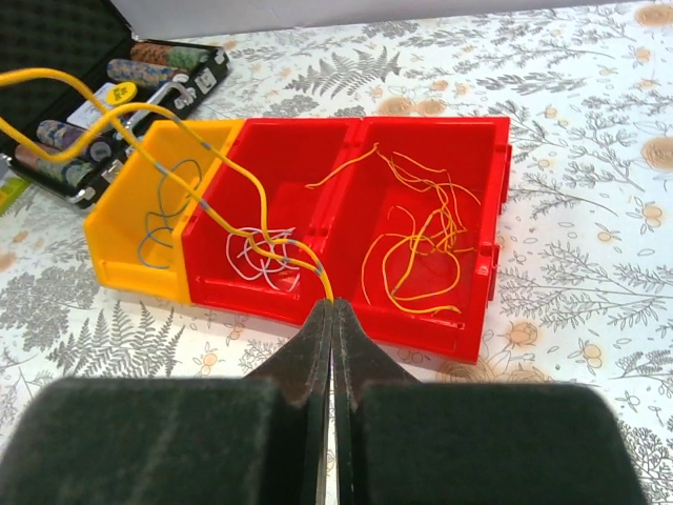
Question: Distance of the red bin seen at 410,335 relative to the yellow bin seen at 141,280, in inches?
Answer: 10.0in

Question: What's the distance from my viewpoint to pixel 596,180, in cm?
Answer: 35.1cm

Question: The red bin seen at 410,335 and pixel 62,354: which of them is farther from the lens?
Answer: pixel 62,354

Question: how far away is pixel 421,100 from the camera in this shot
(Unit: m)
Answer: 0.467m

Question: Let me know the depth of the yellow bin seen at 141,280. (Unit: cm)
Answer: 38.3cm

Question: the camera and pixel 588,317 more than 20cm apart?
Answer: yep

